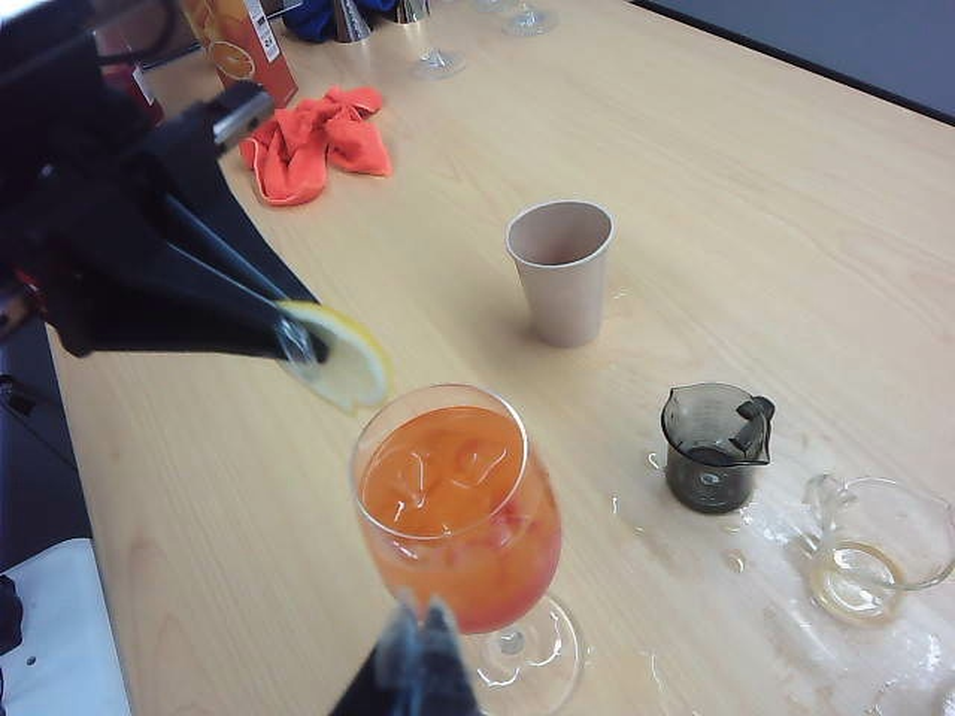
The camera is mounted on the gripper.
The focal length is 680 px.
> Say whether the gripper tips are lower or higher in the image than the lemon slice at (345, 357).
Lower.
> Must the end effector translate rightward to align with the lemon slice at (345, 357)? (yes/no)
No.
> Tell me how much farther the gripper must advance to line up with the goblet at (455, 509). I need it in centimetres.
Approx. 11.5 centimetres.
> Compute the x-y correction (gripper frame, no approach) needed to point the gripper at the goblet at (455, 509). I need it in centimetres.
0.4 centimetres left, then 9.1 centimetres down.
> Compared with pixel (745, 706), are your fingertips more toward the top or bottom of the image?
Top.
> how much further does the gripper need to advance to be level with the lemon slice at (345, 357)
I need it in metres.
Approx. 0.123 metres.
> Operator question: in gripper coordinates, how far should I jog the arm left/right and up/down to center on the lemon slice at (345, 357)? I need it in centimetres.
3.9 centimetres left, then 3.3 centimetres down.
